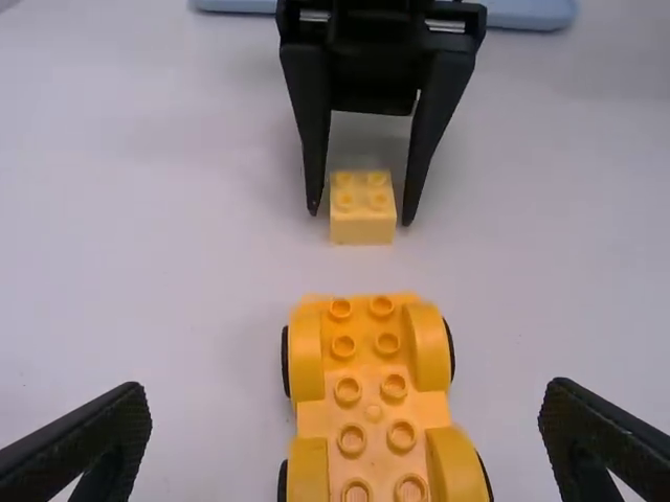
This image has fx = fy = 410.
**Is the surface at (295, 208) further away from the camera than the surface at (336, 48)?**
yes

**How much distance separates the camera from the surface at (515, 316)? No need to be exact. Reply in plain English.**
I'd estimate 18 centimeters.

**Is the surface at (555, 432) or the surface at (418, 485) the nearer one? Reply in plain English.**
The closer one is the surface at (555, 432).

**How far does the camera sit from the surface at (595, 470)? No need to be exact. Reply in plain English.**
Depth: 8 centimeters.

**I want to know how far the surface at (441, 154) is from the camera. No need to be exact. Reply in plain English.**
Looks like 26 centimeters.

